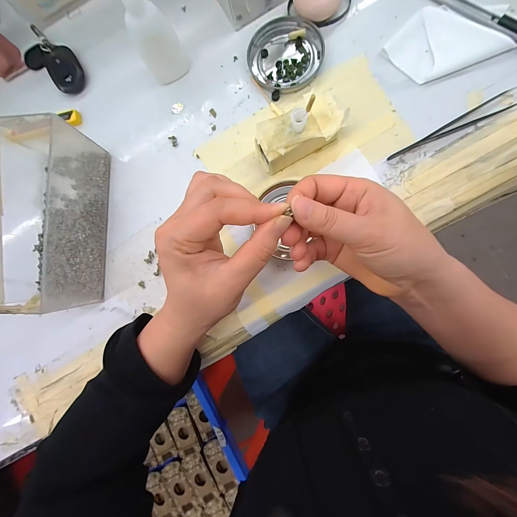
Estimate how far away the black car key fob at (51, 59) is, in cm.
29.6
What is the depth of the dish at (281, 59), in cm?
26.1
